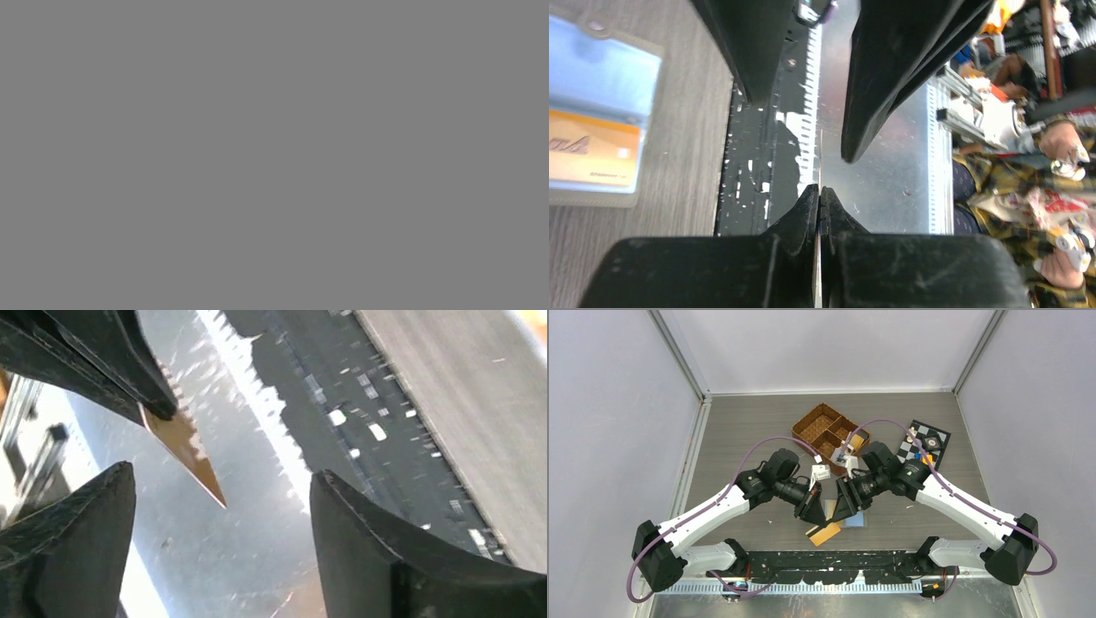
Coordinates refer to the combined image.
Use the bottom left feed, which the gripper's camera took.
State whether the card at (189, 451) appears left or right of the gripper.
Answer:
It's left for the card at (189, 451).
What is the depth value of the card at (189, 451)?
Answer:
Somewhere near 17 centimeters.
